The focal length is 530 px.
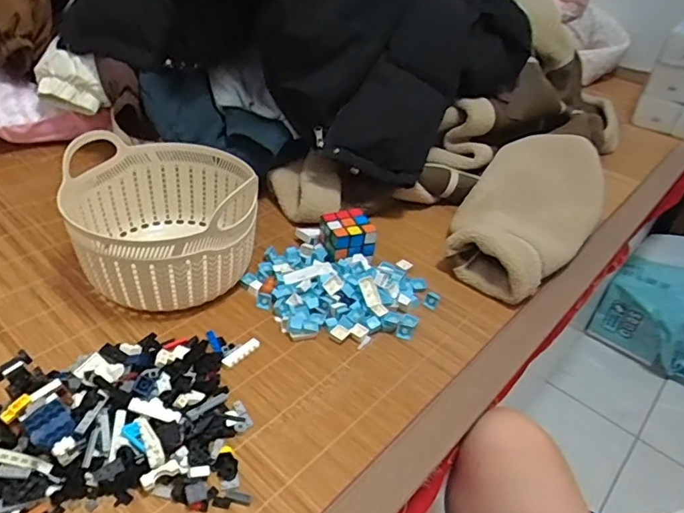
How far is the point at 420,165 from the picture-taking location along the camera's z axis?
0.863 metres

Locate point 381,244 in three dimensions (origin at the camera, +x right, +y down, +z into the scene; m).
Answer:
(0.058, -0.018, 0.792)

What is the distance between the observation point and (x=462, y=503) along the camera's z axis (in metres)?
0.557

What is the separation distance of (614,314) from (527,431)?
868 mm

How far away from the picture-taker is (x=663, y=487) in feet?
3.600

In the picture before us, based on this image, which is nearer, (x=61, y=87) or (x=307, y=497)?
(x=307, y=497)

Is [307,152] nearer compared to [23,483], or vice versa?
[23,483]

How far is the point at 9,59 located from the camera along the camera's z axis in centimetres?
87.0

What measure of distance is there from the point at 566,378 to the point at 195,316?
1001 millimetres

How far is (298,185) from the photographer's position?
828 mm

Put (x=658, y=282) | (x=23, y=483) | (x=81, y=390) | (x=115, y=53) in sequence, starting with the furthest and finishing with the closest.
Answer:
(x=658, y=282), (x=115, y=53), (x=81, y=390), (x=23, y=483)

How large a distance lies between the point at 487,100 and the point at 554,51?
0.278 metres

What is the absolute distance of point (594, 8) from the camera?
1501 millimetres

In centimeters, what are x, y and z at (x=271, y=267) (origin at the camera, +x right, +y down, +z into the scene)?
(-9.5, 1.4, 70.9)

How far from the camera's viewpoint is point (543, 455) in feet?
1.837

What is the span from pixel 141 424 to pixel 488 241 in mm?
463

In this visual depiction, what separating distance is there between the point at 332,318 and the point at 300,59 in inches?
14.20

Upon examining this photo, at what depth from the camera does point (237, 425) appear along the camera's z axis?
20.39 inches

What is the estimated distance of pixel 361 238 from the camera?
0.712 metres

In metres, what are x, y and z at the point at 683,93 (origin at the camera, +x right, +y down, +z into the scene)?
(0.773, -0.369, 1.209)

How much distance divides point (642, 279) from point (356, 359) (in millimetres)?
1002

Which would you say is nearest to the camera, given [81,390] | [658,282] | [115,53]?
[81,390]
